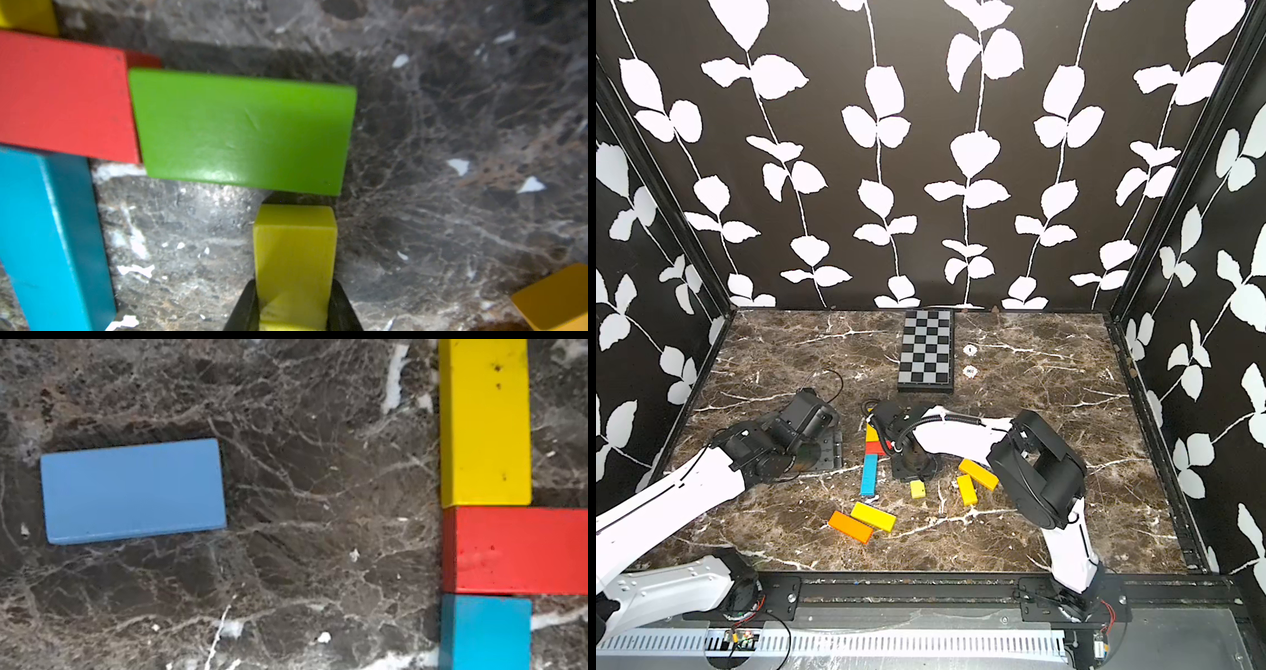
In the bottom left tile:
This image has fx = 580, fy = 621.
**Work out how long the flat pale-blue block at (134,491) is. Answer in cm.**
Approximately 6.0 centimetres.

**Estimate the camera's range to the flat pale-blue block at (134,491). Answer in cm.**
Approximately 19.9 centimetres.

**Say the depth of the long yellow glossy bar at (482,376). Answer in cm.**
Approximately 21.0 centimetres.

